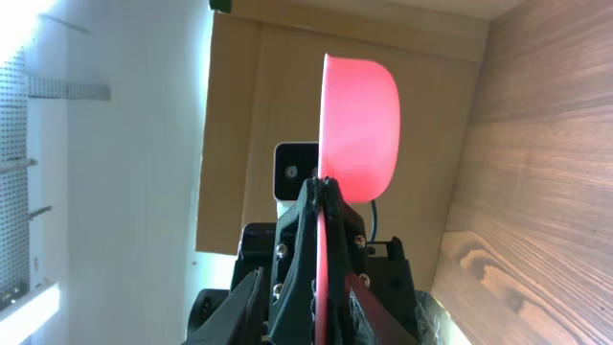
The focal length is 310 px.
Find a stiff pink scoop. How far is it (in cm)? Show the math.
Pixel: (371, 118)
Endpoints: (320, 127), (398, 132)
Span in pixels = √((398 − 320)² + (132 − 127)²) = 78 px
Actual span ≈ 3.5 cm
Distance from the camera = focal length × actual span ÷ span in pixels = 310 × 3.5 ÷ 78 = 13.9 cm
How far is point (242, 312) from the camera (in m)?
0.068
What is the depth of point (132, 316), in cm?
280.7
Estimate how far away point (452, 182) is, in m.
0.898
